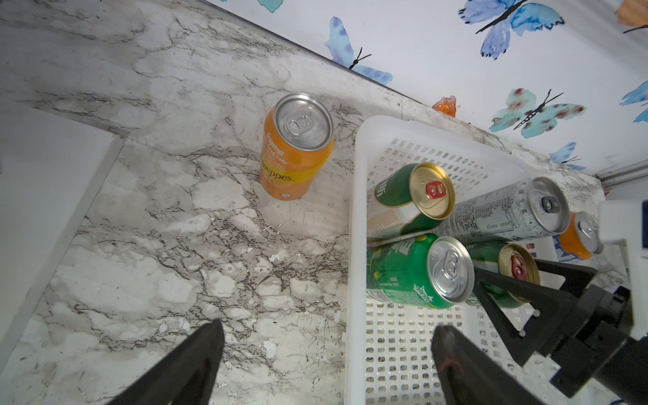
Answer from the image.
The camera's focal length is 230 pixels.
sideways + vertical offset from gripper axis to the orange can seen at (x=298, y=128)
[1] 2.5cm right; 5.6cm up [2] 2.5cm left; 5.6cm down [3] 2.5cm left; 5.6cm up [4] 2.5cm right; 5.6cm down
3

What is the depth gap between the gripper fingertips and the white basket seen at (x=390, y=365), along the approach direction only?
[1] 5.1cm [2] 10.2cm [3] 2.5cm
2

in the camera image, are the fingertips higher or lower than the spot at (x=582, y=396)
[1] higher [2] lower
1

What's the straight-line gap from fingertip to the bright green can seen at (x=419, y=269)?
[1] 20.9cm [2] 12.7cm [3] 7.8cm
2

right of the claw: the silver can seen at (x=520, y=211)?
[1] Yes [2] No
1

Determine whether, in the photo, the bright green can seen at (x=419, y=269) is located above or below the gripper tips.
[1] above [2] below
1

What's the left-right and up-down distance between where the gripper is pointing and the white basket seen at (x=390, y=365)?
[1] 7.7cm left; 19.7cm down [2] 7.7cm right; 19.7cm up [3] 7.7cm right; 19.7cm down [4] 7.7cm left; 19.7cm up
3

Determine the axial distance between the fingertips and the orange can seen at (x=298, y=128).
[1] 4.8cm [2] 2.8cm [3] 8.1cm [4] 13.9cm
4

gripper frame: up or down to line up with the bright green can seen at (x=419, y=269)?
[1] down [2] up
1

